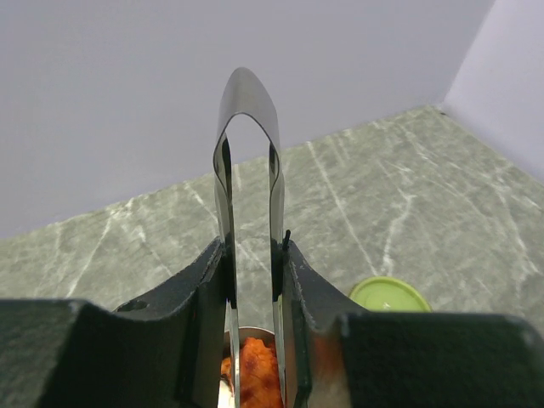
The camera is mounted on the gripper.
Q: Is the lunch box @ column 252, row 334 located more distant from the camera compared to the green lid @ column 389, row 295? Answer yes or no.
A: No.
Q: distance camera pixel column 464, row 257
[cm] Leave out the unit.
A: 48.1
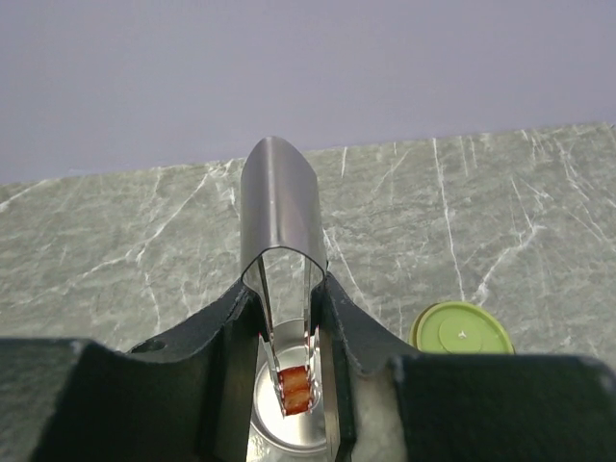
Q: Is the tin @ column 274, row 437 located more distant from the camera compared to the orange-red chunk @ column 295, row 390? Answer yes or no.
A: Yes.
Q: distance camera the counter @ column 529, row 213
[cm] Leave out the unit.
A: 53.3
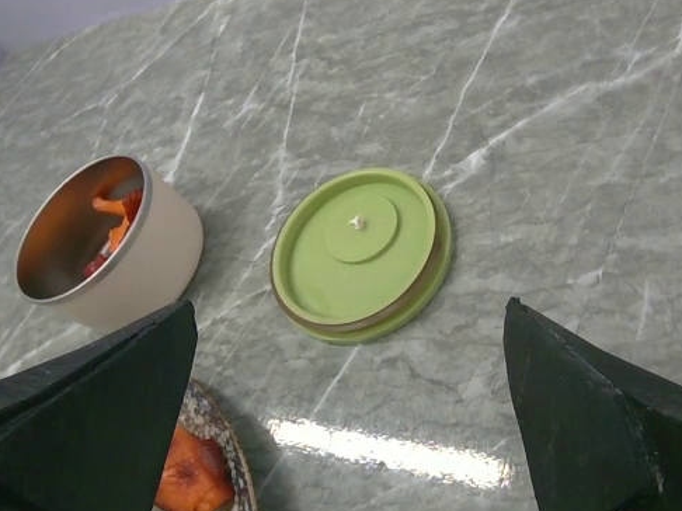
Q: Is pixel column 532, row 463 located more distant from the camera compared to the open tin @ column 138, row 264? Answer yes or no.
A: No.
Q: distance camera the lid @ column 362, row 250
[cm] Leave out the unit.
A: 32.0
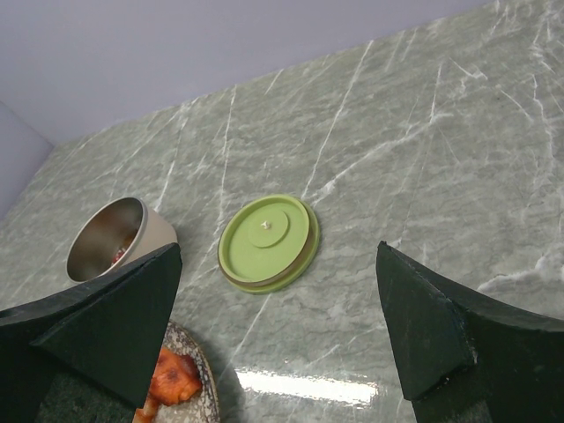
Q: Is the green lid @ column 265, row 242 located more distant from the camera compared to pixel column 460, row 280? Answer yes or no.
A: Yes.
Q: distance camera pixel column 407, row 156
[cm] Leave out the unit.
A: 35.8
